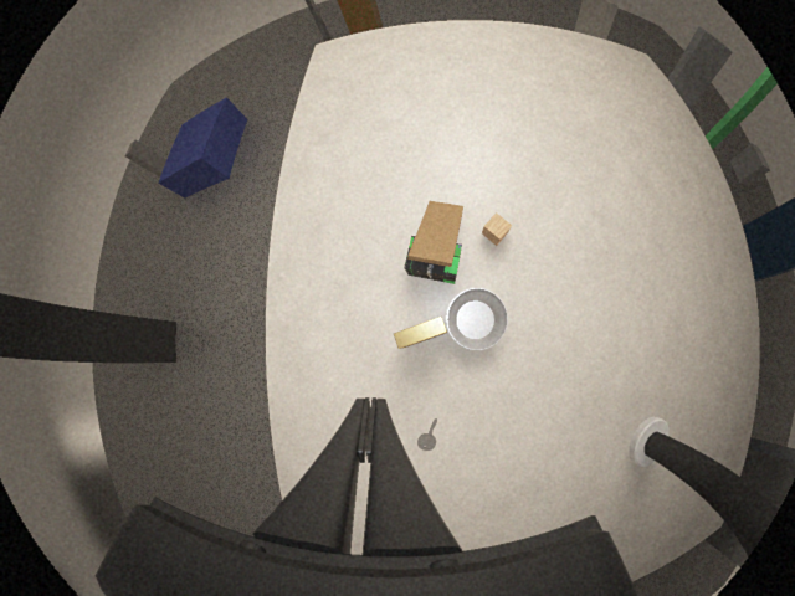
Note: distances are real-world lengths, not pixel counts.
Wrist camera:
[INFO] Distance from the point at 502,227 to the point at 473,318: 0.136 m
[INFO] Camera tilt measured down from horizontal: 77°
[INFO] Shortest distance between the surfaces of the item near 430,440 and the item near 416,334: 0.114 m
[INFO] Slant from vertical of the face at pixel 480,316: 90°
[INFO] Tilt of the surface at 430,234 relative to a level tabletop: 30°
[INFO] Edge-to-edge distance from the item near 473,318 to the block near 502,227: 0.076 m
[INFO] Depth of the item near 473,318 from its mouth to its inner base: 0.024 m
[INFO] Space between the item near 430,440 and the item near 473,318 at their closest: 0.115 m
